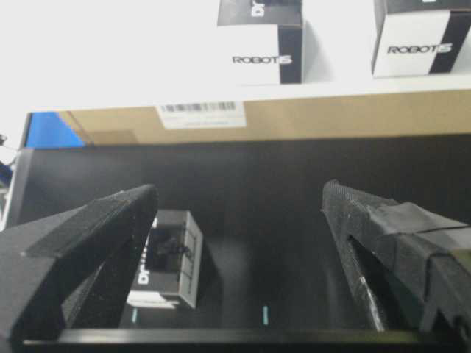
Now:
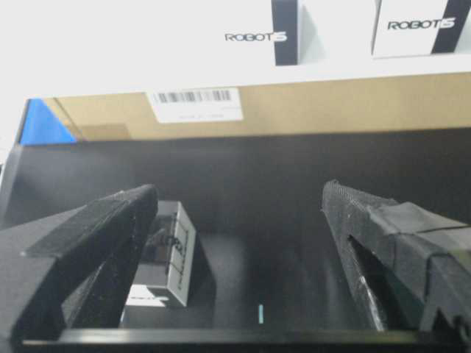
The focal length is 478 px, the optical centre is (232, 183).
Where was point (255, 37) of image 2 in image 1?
[261, 59]
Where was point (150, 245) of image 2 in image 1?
[162, 254]
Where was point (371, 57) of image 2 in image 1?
[371, 77]
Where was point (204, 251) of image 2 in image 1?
[211, 255]
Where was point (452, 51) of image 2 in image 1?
[449, 71]
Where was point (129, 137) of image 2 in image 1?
[137, 142]
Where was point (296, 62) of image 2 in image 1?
[300, 81]
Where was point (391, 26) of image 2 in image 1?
[391, 51]
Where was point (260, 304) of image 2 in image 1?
[265, 306]
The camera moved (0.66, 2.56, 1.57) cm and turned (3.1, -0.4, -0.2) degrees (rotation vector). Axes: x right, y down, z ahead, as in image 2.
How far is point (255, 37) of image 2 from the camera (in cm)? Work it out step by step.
In image 1: (261, 59)
Lens distortion: small
With the camera's turn undone = (261, 59) rotated by (-3.1, 0.4, 0.2) degrees = (264, 86)
Disparity in y = 86 − 37 = 49 px
Pixels from centre = 86 − 183 = -97 px
Depth = (focal length × move down − pixels from centre × move ahead) ÷ disparity = (478 × 2.56 − (-97) × 1.57) ÷ 49 = (1223.68 − (-152.29)) ÷ 49 = 1375.97 ÷ 49 = 28.1 cm
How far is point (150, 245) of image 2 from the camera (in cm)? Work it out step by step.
In image 1: (162, 254)
Lens distortion: small
With the camera's turn undone = (162, 254) rotated by (-3.1, 0.4, 0.2) degrees = (164, 280)
Disparity in y = 280 − 245 = 35 px
Pixels from centre = 280 − 183 = 97 px
Depth = (focal length × move down − pixels from centre × move ahead) ÷ disparity = (478 × 2.56 − 97 × 1.57) ÷ 35 = (1223.68 − 152.29) ÷ 35 = 1071.39 ÷ 35 = 30.6 cm
